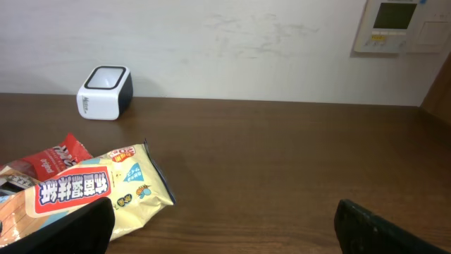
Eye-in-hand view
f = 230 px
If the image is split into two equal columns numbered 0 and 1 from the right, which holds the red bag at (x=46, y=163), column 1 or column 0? column 1
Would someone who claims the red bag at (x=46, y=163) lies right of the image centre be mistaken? yes
